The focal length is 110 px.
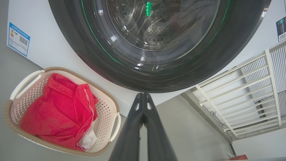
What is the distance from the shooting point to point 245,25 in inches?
9.17

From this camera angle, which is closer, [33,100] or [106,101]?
[33,100]

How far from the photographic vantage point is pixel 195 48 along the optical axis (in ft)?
0.997

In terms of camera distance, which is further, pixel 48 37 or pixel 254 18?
pixel 48 37

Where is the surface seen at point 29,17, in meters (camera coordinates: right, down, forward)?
(-0.341, -0.179, 0.301)

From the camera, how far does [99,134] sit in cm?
41.7

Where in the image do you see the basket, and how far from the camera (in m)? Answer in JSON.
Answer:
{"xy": [109, 107], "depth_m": 0.459}

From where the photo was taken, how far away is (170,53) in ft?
1.147

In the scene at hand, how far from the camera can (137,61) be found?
0.368 m

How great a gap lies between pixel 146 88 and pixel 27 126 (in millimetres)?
365

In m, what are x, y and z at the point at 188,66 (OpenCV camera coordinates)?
(0.135, -0.034, 0.326)

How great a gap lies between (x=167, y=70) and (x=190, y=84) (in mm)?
87

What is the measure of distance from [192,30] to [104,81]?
14.00 inches

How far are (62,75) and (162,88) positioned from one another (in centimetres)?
35.3

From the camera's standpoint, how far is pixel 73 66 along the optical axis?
1.318 ft

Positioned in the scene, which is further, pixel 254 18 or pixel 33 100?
pixel 33 100

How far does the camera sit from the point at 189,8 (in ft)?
0.913

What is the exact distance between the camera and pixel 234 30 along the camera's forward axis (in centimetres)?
24.6
